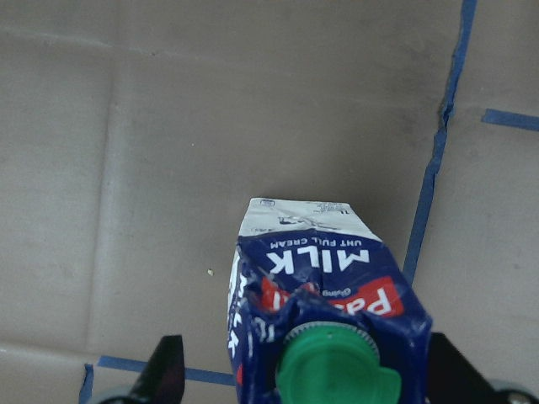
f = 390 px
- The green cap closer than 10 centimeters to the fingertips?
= Yes
